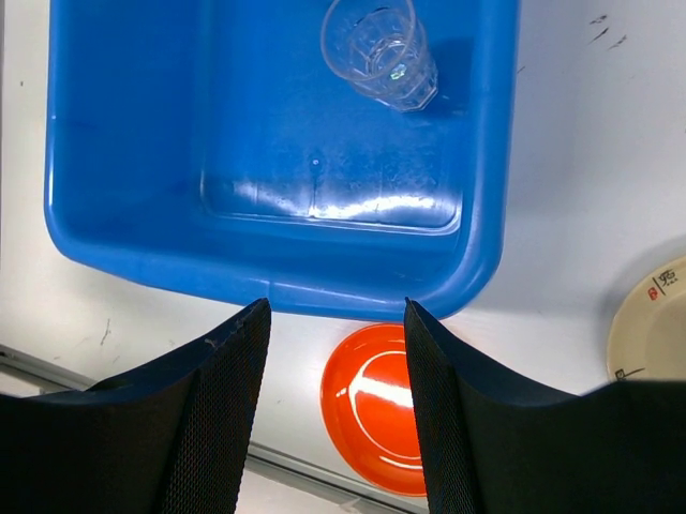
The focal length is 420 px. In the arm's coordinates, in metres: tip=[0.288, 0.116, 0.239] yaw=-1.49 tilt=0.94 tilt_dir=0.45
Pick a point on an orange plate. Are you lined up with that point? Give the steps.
Orange plate: at (368, 411)
Spot straight below the gripper: (412, 287)
Offset right in the picture ≈ -0.089 m
Offset up in the picture ≈ -0.129 m
Picture right, in the arm's axes = (cos(yaw), sin(yaw)) = (cos(-1.49), sin(-1.49)) = (0.081, -0.997)
Picture up, in the arm's axes = (-sin(yaw), cos(yaw)) = (0.997, 0.081)
Move = offset right * picture right + offset up * picture up = -0.089 * (0.081, -0.997) + (-0.129) * (0.997, 0.081) = (-0.136, 0.078) m
New position = tip + move = (0.288, 0.116) + (-0.136, 0.078) = (0.152, 0.194) m
Length of the move = sqrt((-0.136)^2 + 0.078^2) = 0.157 m
Lined up (within 0.02 m)? 0.157 >= 0.02, so no
